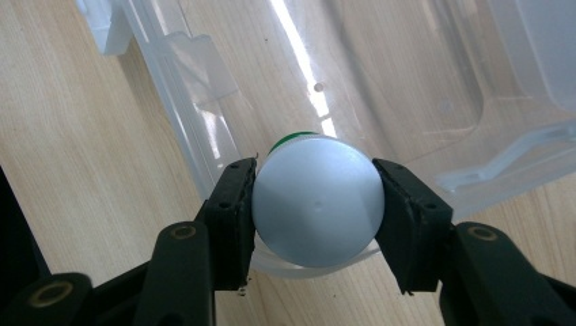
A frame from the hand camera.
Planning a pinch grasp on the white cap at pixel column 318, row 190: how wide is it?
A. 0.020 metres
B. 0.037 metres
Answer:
B.
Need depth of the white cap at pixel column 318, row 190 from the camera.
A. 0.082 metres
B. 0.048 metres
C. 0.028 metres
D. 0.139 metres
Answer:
A.
